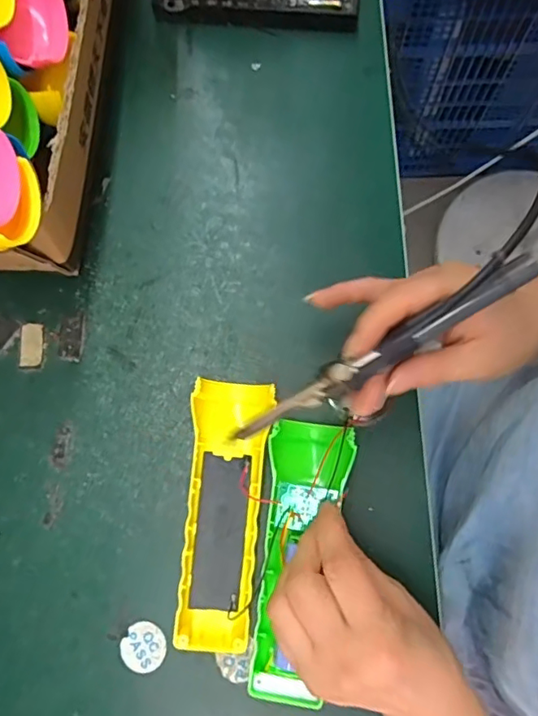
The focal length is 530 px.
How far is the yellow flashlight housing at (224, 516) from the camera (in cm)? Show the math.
Endpoints: (232, 381), (206, 653)
True size ≈ 16.8 cm
Size in the image = √((232 - 206)² + (653 - 381)²) = 273 px
Distance from the camera = focal length × true size / size in the image = 530 × 16.8 / 273 = 32.6 cm
